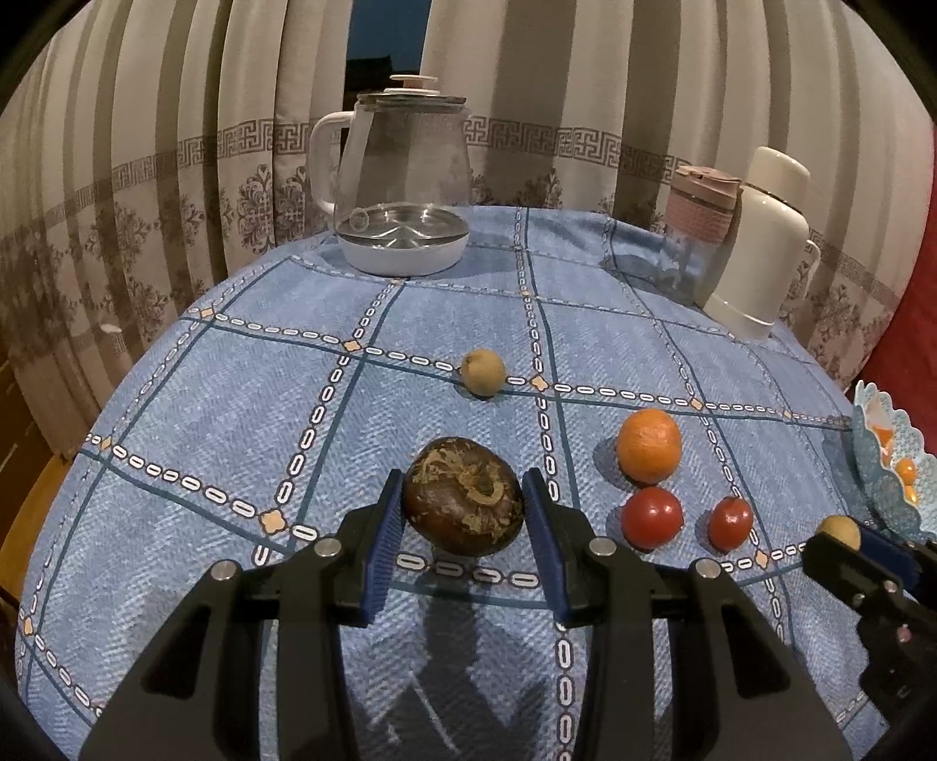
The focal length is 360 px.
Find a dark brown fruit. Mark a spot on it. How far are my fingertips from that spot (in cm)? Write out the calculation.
Where the fingertips would meet: at (464, 479), depth ≈ 13.1 cm
Dark brown fruit: at (463, 500), depth ≈ 10.6 cm
Ahead = object depth - fingertip depth = 10.6 - 13.1 = -2.5 cm
Right of the fingertips ≈ 0.0 cm
Down from the fingertips ≈ 0.0 cm
Distance = √(ahead² + right² + down²) = √((-2.5)² + 0.0² + 0.0²) = 2.5 cm
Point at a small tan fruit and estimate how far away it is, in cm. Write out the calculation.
Position in the image: (483, 371)
Edges: (472, 351), (494, 395)
Span in pixels = √((494 - 472)² + (395 - 351)²) = 49 px
Real span ≈ 2.9 cm
Depth = focal length · real span / span in pixels = 360 · 2.9 / 49 = 21.3 cm
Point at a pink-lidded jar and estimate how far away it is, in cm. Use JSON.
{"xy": [701, 202], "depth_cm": 30.0}
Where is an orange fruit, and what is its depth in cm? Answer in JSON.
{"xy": [649, 448], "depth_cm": 16.2}
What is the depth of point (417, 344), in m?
0.247
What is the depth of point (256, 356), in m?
0.207
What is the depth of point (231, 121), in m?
0.340
